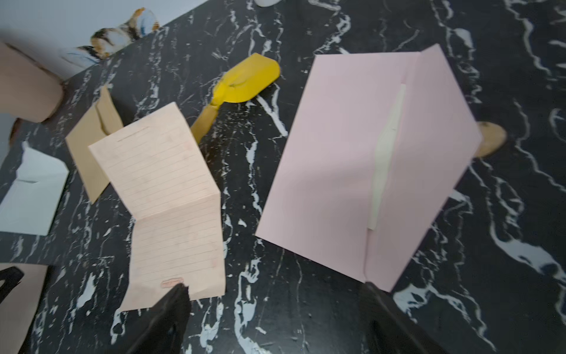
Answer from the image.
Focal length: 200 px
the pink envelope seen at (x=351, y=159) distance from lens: 7.8 inches.
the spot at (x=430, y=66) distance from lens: 7.8 inches.
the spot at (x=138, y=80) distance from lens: 15.5 inches.
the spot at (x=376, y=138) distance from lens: 7.7 inches.
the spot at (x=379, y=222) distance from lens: 6.8 inches.
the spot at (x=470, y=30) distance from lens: 7.7 inches.
